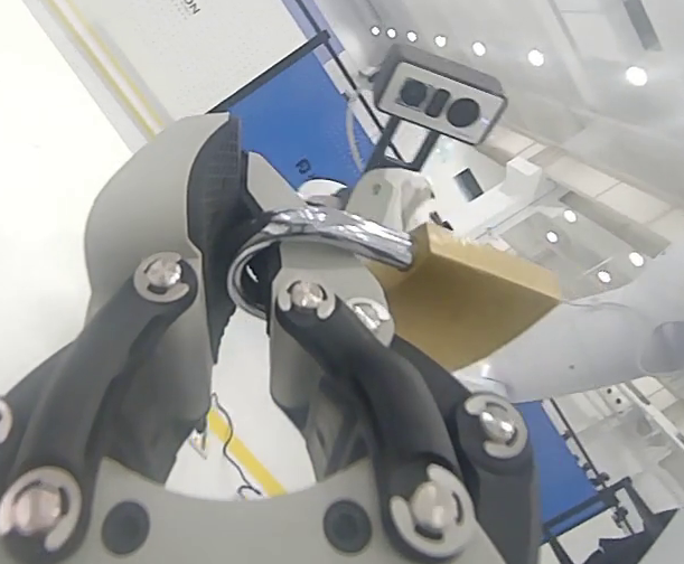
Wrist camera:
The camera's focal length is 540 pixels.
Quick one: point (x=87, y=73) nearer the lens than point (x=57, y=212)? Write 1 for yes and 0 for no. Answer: 0
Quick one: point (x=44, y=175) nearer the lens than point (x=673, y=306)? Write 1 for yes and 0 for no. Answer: 1
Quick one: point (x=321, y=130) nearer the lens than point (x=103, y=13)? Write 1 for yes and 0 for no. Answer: 0
